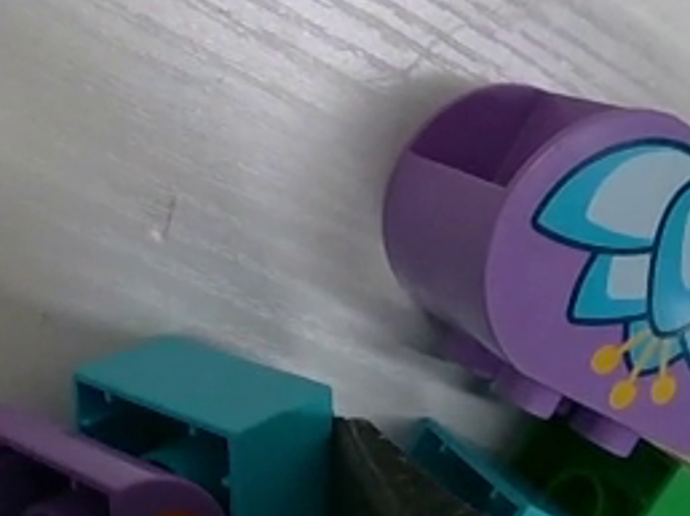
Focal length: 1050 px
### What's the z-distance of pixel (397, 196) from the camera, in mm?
160 mm from the camera.

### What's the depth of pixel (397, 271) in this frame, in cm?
16.4 cm from the camera.

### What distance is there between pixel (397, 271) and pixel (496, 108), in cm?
That's roughly 2.8 cm.

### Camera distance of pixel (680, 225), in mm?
The camera is 145 mm from pixel (680, 225).

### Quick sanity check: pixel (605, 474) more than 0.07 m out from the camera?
yes

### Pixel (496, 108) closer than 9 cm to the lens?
no

